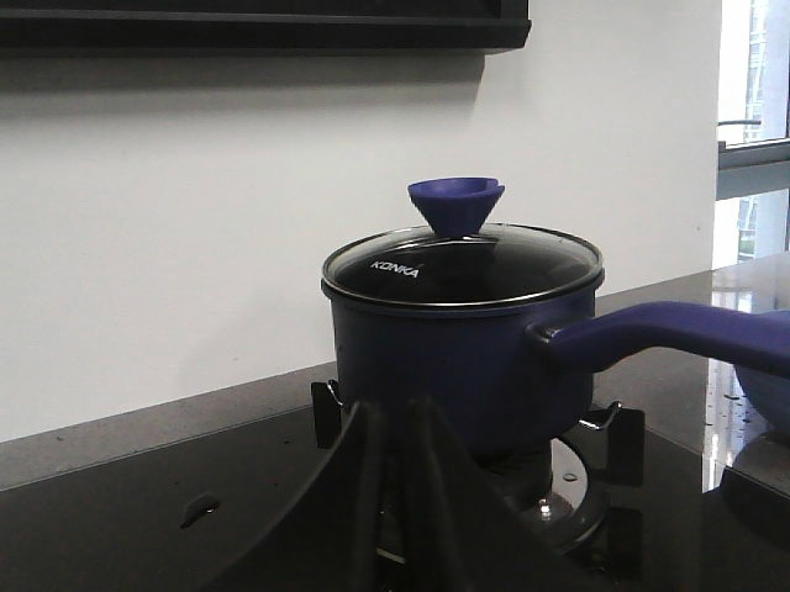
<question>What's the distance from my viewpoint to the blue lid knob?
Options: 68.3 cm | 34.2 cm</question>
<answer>34.2 cm</answer>
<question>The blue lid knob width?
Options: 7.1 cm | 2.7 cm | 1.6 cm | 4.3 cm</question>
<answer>4.3 cm</answer>
